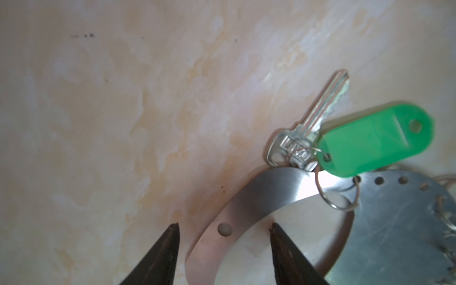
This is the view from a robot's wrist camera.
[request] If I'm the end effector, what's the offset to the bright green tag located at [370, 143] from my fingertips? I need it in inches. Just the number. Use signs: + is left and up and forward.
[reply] (-2.7, 2.1, 0.1)
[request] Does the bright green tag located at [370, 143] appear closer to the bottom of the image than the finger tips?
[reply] no
